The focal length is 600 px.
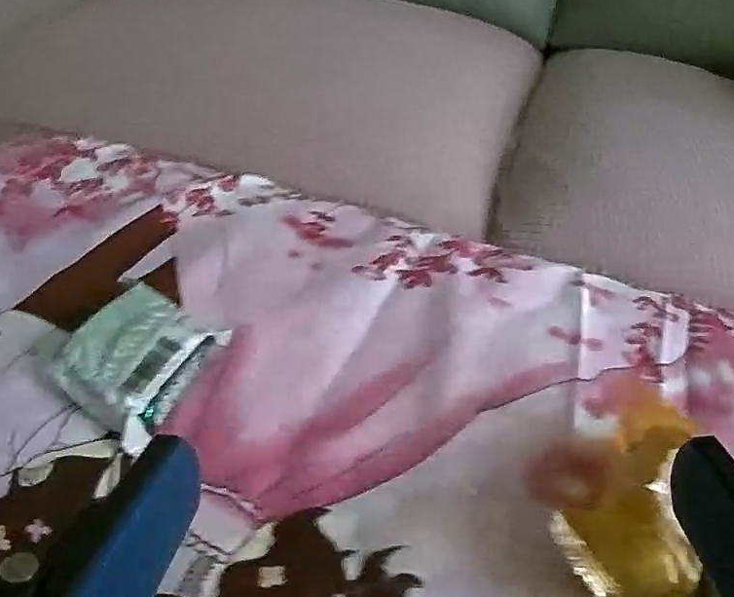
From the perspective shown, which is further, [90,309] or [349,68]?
[349,68]

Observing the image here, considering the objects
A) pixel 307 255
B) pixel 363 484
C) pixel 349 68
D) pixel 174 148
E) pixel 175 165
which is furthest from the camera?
pixel 349 68

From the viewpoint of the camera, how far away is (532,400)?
27.4 cm

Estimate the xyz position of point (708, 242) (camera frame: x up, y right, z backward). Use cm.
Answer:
(4.0, 25.2, -39.1)

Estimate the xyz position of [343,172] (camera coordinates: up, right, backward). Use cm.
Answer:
(9.5, -1.9, -44.9)

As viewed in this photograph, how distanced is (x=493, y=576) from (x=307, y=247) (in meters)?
0.21

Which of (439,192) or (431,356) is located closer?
(431,356)

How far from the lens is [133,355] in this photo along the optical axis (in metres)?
0.24

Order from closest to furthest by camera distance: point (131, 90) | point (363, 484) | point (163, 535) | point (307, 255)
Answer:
point (163, 535), point (363, 484), point (307, 255), point (131, 90)

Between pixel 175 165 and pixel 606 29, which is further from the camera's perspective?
pixel 606 29

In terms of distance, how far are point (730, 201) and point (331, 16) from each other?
534 mm

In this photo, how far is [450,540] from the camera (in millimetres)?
223

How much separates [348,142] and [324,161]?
0.124 feet

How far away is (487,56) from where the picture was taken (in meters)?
0.70

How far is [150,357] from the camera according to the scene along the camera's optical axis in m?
0.24

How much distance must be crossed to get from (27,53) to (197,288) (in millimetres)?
537

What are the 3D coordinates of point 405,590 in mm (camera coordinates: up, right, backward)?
(-110, 12, -206)

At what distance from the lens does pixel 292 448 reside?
251 mm

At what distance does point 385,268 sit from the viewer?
1.103ft

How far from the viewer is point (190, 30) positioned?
0.65m

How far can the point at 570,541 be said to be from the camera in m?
0.18

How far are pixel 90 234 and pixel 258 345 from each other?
0.469 ft

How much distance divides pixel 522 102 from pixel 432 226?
33.2 cm
